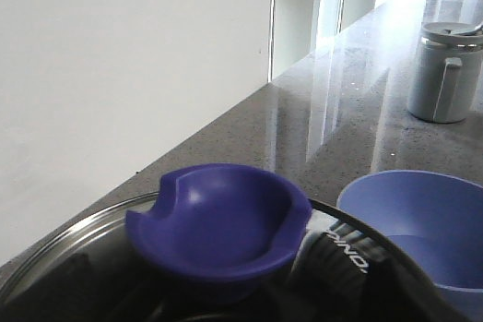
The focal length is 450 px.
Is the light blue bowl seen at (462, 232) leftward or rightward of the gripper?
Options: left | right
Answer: right
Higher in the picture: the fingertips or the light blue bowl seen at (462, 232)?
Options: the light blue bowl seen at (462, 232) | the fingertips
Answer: the light blue bowl seen at (462, 232)
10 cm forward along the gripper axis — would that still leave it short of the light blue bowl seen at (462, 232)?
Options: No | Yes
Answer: Yes
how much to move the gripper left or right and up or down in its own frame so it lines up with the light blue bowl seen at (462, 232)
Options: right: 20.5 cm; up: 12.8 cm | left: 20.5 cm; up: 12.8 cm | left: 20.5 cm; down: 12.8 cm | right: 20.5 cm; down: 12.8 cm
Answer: right: 20.5 cm; down: 12.8 cm
